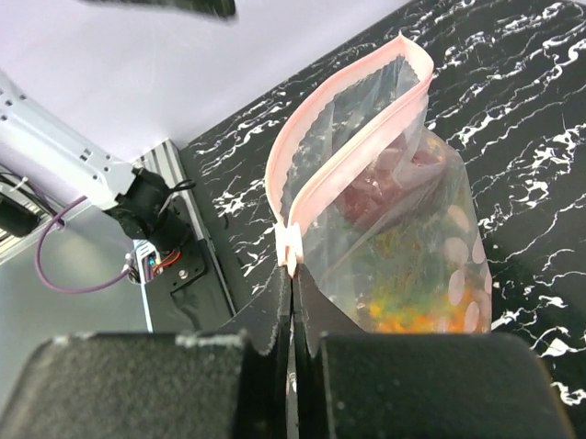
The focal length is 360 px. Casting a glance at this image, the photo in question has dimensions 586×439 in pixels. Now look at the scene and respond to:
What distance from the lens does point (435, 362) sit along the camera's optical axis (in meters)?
0.03

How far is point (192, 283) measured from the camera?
0.55 meters

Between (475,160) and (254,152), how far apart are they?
0.38 meters

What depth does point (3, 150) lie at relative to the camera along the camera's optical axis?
701 mm

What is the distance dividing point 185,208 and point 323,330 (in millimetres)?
609

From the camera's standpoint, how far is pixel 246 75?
798mm

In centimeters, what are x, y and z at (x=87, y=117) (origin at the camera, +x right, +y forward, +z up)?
(-41.6, 73.0, 20.8)

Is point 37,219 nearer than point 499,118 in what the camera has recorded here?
No

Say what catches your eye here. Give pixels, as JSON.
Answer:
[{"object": "pink zipper", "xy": [352, 113]}, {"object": "bag", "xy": [403, 248]}]

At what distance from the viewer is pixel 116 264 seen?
649 millimetres

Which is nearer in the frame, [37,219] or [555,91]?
[555,91]

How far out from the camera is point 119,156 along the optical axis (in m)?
0.81

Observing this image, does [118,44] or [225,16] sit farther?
[118,44]

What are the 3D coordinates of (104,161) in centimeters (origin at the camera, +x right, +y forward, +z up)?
(-24.7, 47.3, 7.7)

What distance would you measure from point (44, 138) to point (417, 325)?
454 millimetres

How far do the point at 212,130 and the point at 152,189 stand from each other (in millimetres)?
303

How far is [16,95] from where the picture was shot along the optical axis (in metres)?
0.40

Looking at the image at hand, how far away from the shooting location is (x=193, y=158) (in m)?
0.75
